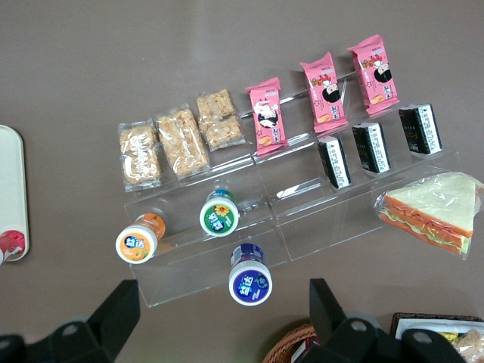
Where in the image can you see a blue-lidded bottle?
249,281
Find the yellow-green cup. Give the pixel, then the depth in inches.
No yellow-green cup in this image
